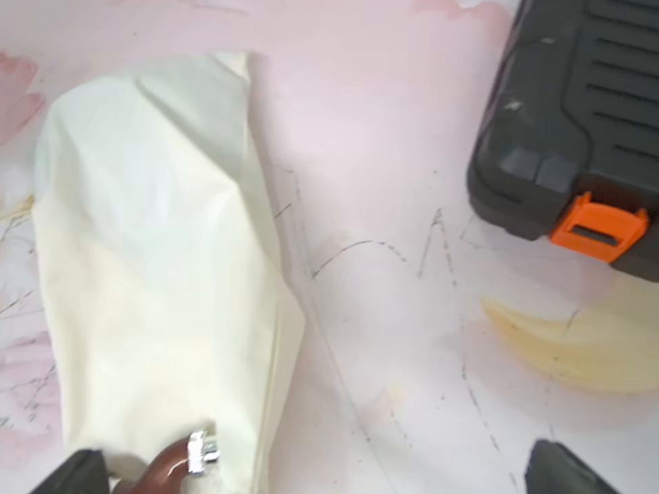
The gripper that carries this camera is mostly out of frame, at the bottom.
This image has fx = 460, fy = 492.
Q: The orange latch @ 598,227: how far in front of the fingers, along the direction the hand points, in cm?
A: 16.2 cm
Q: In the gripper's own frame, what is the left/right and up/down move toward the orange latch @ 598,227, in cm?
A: 15.6 cm to the right, 3.2 cm down
